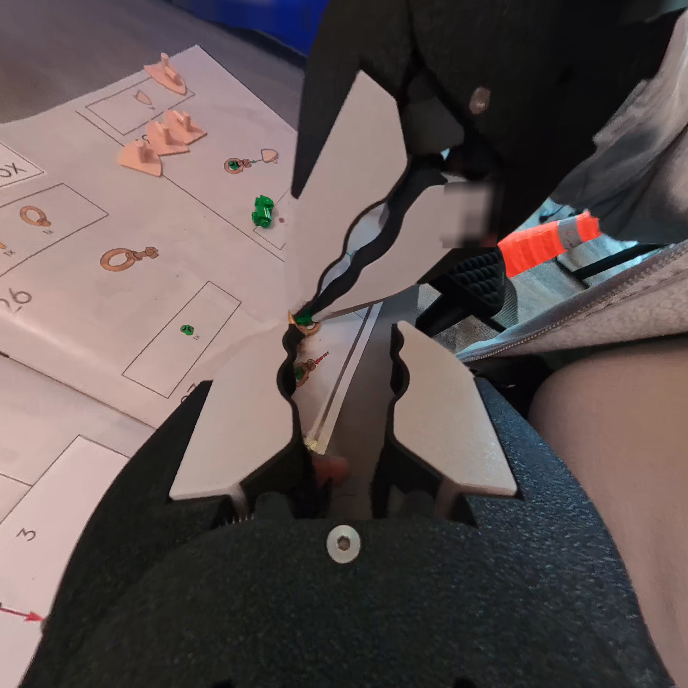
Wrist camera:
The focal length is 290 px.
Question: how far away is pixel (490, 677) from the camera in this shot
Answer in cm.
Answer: About 3.7 cm from the camera.

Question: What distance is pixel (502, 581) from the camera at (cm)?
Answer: I'd say 4.5 cm.

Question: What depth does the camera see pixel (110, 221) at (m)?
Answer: I'd estimate 0.123 m.

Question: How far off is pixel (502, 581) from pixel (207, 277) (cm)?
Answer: 14.4 cm or so.

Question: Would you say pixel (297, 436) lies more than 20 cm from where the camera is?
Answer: no

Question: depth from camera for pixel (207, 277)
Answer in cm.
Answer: 13.6 cm or so.

